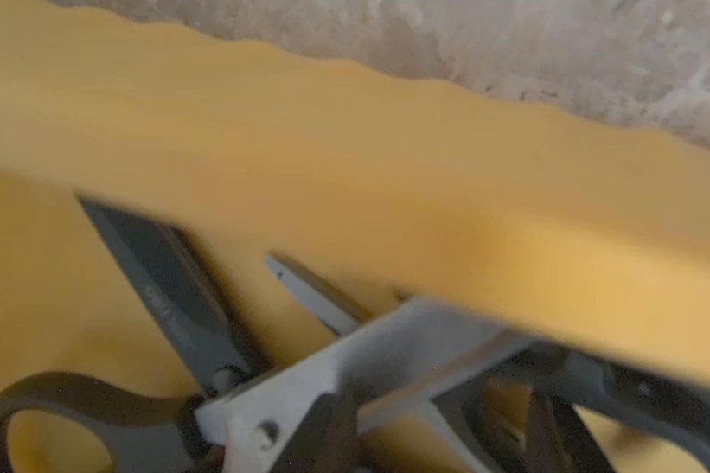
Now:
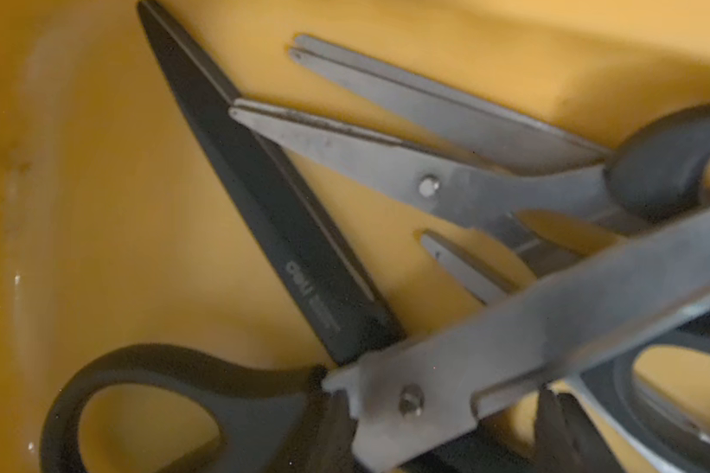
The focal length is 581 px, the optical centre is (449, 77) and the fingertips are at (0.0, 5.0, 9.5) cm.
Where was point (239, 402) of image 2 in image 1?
[123, 431]
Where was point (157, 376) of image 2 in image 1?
[57, 405]
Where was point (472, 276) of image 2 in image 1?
[325, 306]
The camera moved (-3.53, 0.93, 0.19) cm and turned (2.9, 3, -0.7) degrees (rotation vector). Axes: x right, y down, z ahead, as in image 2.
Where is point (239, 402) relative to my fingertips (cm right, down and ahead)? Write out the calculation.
Match in image 1: (123, 431)
Lens distortion: small
Without the rotation = (123, 431) rotated by (-2.9, -3, 0.7) degrees = (65, 481)
Shift in x = 65 - 239 = -174 px
Pixels from centre = 65 - 449 = -384 px
Depth = (focal length * move right - pixels from centre * move ahead) / shift = (581 * (-3.53) - (-384) * 0.19) / (-174) = (-2050.93 - (-72.96)) / (-174) = -1977.97 / (-174) = 11.4 cm
Right of the camera ≈ -4.1 cm
Down from the camera ≈ 6.0 cm
From the fingertips = (right, down, depth) - fingertips = (-4.1, 6.0, 11.4) - (0.0, 5.0, 9.5) = (-4.1, 1.0, 1.9) cm
Is that point where the fingertips would close? maybe
